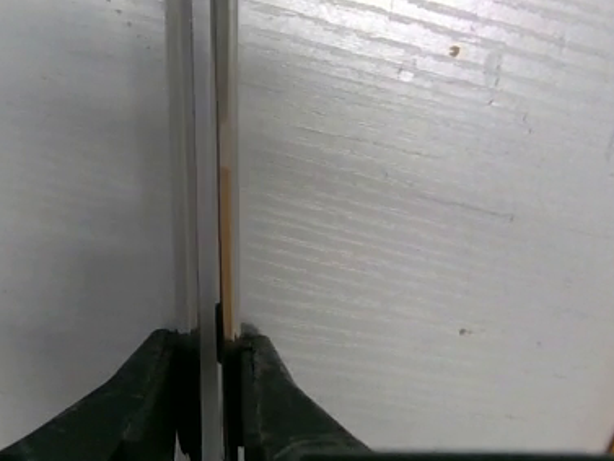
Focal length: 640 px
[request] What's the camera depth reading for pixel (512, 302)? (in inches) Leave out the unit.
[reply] 5.9
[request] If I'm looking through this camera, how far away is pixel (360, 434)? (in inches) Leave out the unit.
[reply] 6.1
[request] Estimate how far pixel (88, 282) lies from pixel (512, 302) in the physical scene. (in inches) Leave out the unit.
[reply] 3.8
